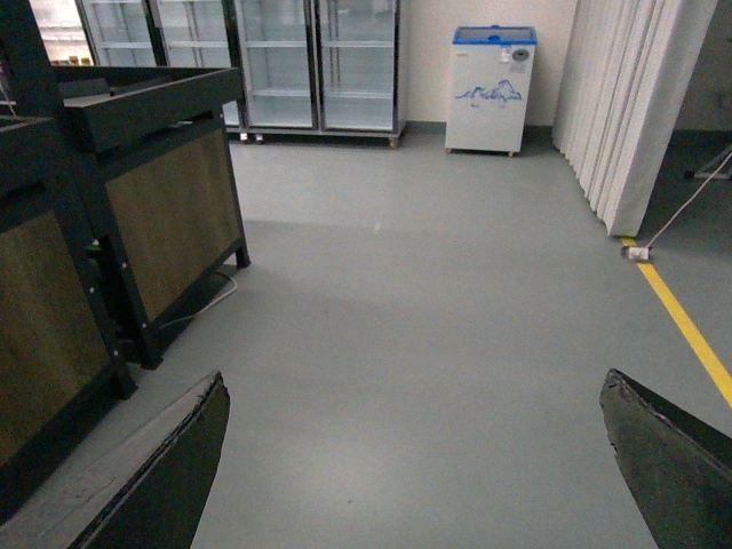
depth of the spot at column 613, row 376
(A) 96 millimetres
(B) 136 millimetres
(A) 96 millimetres
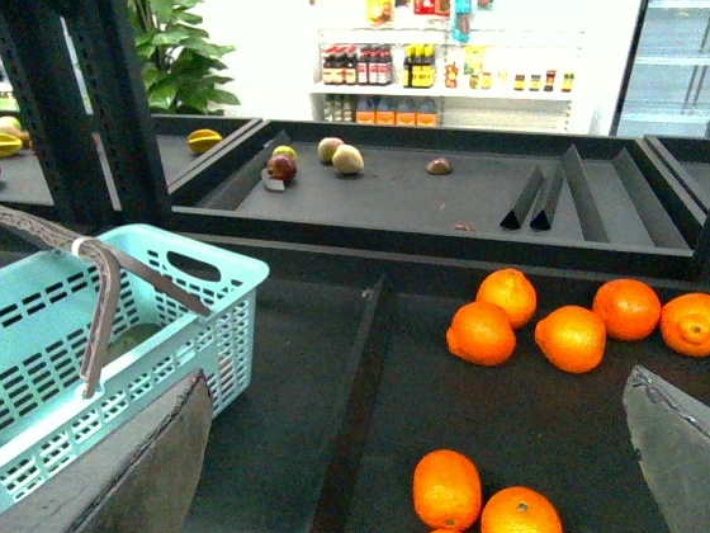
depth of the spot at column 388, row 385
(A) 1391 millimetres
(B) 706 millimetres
(B) 706 millimetres
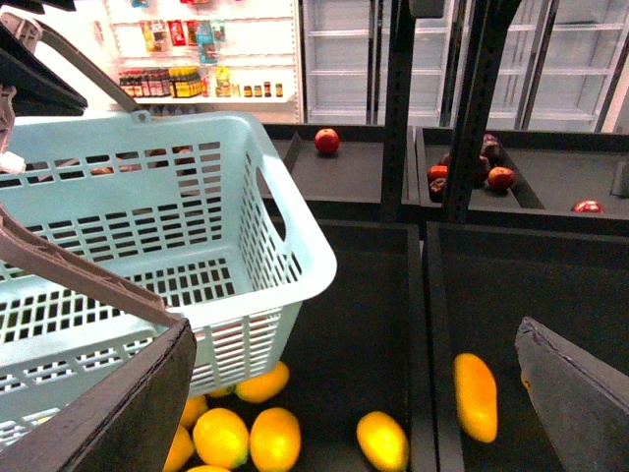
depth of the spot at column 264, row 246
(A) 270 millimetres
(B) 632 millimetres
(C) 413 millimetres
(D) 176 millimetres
(C) 413 millimetres
